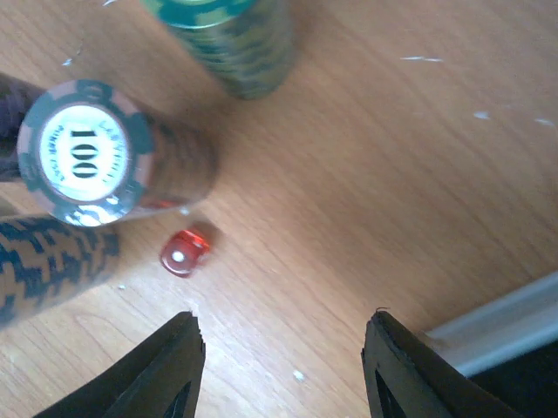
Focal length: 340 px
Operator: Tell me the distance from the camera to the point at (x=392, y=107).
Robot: Its depth is about 14.6 cm.
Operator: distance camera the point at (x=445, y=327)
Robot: Its depth is about 14.6 cm.
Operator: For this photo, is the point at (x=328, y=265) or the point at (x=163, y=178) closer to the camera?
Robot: Going with the point at (x=163, y=178).
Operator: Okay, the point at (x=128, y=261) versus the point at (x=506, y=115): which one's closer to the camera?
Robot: the point at (x=506, y=115)
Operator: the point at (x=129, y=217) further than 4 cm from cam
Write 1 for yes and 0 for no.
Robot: 1
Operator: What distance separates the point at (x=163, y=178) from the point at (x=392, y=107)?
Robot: Roughly 10.1 cm.
